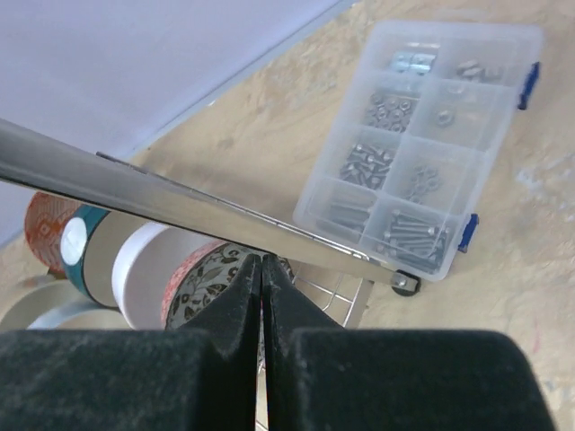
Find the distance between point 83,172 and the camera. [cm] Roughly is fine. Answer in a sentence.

The camera's distance to point 83,172 comes out to 11 centimetres.

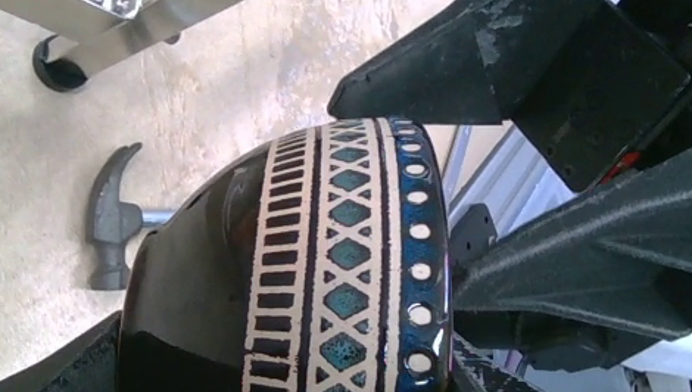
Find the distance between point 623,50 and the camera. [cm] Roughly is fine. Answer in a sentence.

The camera's distance to point 623,50 comes out to 19 centimetres.

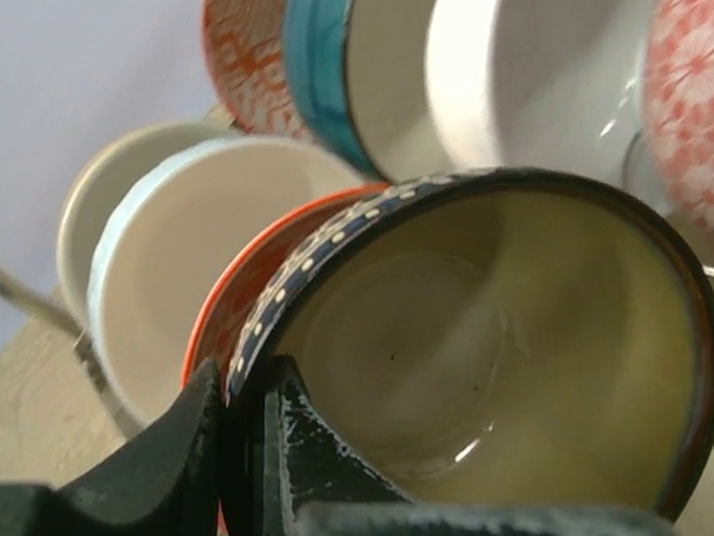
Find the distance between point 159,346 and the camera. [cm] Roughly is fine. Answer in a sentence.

The camera's distance to point 159,346 comes out to 21 centimetres.

